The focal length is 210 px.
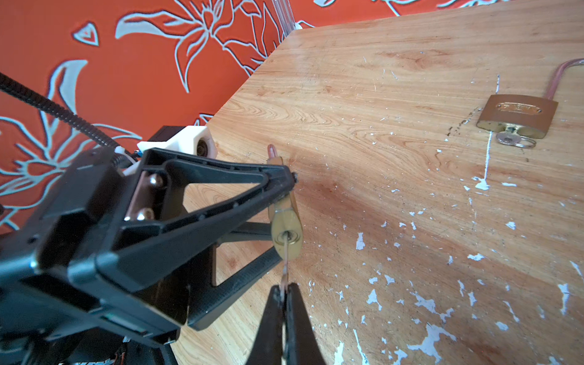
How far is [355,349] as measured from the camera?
0.656 ft

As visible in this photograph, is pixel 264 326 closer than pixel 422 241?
Yes

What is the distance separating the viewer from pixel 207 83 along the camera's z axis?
57.6 centimetres

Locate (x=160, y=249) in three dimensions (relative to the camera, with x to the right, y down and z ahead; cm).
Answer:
(-5.0, 2.4, 7.8)

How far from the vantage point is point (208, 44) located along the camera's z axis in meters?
0.544

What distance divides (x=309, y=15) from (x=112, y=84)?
56.2 cm

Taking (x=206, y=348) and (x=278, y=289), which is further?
(x=206, y=348)

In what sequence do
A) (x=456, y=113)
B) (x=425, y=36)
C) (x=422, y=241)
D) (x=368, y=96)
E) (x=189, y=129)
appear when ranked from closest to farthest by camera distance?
(x=189, y=129)
(x=422, y=241)
(x=456, y=113)
(x=368, y=96)
(x=425, y=36)

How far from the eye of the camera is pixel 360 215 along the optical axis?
0.264m

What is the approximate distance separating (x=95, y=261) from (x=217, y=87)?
0.622 metres

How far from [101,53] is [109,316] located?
1.753 ft

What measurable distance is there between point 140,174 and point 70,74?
49.7 centimetres

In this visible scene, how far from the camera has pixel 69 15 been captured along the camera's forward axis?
35.8cm

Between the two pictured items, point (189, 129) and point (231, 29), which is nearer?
point (189, 129)

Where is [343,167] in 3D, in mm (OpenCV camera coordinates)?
(75, -22, 313)

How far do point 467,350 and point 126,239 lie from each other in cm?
24.7

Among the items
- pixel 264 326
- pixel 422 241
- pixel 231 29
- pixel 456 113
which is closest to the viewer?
pixel 264 326

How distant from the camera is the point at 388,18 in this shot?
1.597 ft

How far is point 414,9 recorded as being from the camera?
471 millimetres

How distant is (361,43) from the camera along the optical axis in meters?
0.471

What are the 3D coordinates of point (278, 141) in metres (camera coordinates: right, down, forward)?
(-0.028, -0.075, 0.399)

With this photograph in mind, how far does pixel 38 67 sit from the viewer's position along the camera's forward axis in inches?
13.83

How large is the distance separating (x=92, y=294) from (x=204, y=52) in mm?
616
